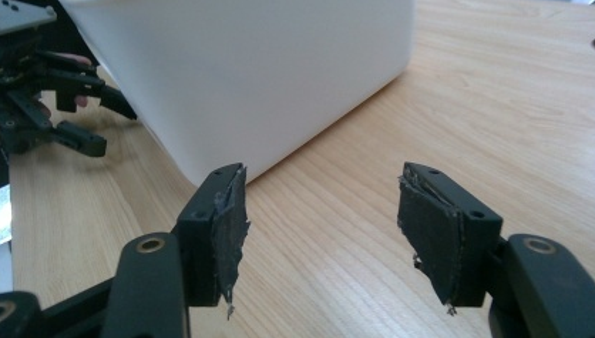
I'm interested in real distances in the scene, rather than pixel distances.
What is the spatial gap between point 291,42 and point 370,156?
10.3 centimetres

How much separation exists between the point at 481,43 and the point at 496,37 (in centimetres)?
1.9

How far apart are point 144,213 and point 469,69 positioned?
324 mm

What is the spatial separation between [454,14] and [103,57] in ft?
1.337

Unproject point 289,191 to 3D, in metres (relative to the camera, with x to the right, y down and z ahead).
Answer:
(-0.006, 0.017, 0.231)

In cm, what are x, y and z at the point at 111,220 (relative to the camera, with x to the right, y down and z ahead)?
(-14.8, 4.1, 24.4)

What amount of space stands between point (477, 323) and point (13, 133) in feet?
1.204

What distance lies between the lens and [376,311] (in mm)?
162

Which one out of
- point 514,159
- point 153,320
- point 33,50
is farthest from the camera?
point 33,50

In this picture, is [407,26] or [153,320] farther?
[407,26]

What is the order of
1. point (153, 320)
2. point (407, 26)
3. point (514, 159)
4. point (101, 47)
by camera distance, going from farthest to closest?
point (407, 26)
point (514, 159)
point (101, 47)
point (153, 320)

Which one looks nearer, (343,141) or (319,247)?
(319,247)

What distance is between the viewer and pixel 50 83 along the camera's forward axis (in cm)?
30.1

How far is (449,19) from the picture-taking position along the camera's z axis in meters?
0.389

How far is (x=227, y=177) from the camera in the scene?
9.1 cm

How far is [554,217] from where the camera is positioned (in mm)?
180

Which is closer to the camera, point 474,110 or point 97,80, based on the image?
point 474,110

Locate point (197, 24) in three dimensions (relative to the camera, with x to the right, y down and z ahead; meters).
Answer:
(-0.054, -0.077, 0.164)

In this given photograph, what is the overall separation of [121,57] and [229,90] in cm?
6.0

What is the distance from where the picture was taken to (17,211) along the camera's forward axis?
273 millimetres

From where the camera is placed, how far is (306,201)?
0.221 meters

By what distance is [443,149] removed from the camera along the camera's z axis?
0.768ft

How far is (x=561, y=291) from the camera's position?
0.053 meters
